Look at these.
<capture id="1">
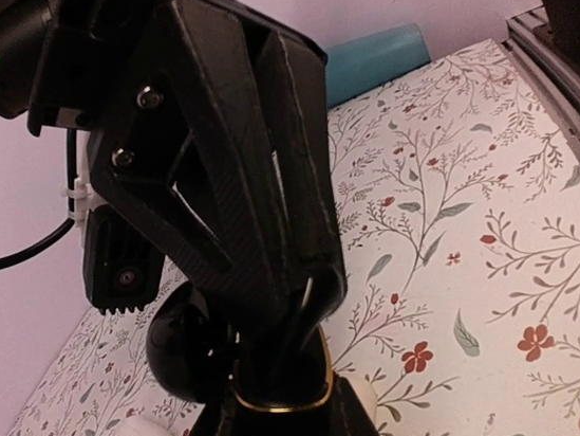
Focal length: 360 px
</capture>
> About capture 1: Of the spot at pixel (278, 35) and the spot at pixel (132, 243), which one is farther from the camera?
The more distant is the spot at pixel (132, 243).
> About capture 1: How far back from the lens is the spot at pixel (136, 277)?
I'd estimate 153 mm.
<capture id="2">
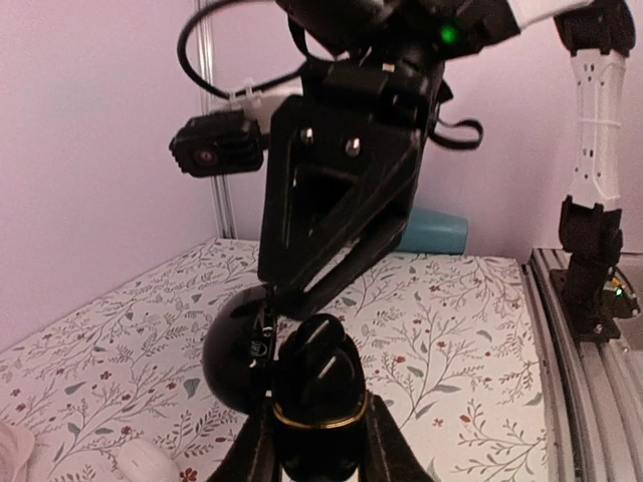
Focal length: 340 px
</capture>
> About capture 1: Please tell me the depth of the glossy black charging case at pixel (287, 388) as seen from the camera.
72 mm, roughly.
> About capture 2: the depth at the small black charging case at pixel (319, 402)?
Estimated at 71 mm.
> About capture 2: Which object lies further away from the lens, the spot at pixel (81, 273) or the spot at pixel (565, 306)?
That would be the spot at pixel (81, 273).
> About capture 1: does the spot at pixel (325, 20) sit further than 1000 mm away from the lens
No
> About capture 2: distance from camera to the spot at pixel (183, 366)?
I'd say 369 mm.
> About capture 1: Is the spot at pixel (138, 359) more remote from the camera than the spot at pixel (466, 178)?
Yes
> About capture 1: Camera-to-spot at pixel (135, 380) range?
The spot at pixel (135, 380) sits about 311 mm away.
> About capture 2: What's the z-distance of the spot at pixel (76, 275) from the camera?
About 518 mm from the camera.
